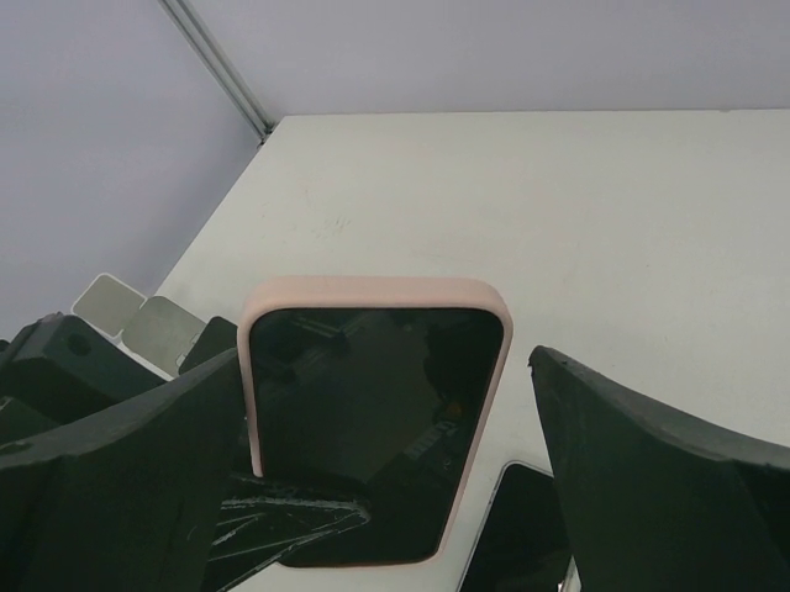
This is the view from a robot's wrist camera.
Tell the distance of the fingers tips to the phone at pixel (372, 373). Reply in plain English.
The distance separating the phone at pixel (372, 373) from the fingertips is 0.012 meters.
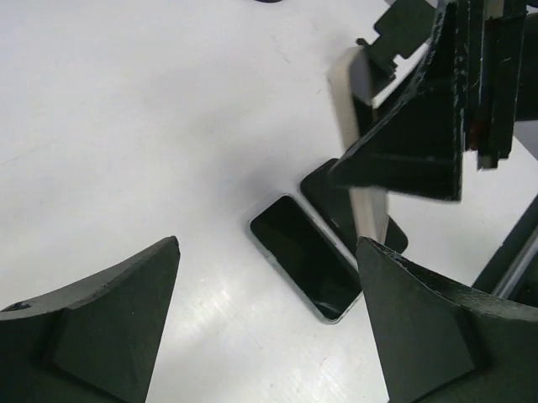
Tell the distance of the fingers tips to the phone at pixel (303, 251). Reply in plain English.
The distance separating the phone at pixel (303, 251) from the fingertips is 0.235 meters.
